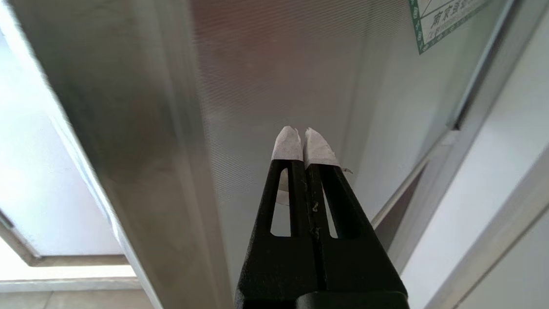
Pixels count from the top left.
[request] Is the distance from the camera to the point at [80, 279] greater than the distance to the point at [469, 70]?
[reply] Yes.
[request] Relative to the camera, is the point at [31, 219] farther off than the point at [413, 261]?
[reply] Yes.
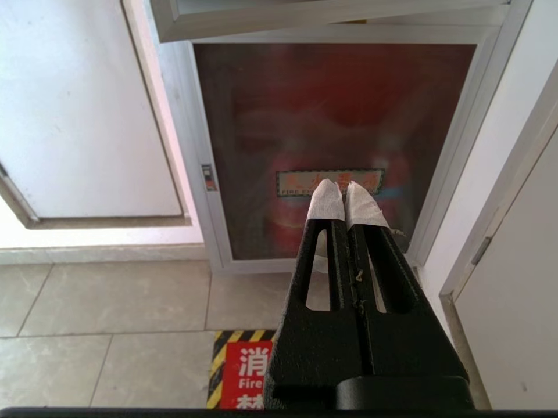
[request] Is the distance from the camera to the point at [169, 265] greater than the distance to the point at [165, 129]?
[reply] Yes.
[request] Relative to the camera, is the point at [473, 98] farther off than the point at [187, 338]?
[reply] No.
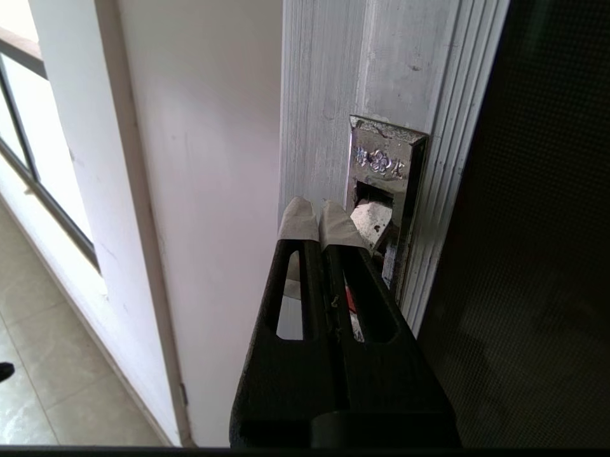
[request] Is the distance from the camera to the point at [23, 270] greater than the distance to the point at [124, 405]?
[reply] Yes.
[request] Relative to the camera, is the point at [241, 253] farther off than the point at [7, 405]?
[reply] No.
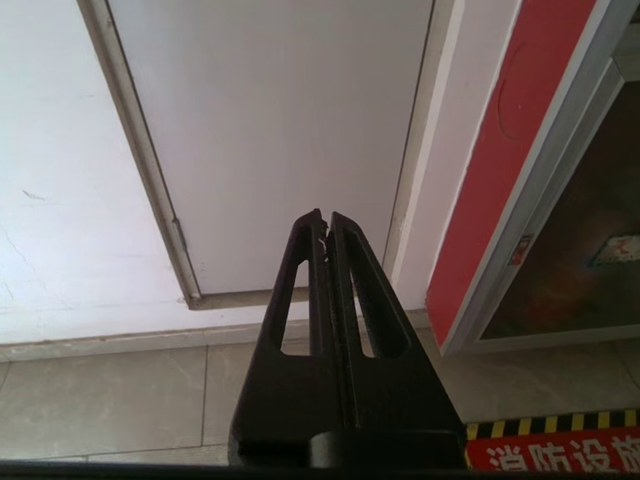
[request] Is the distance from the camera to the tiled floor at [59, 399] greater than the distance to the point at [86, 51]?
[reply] Yes.
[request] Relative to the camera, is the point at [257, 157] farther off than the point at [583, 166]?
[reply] Yes.
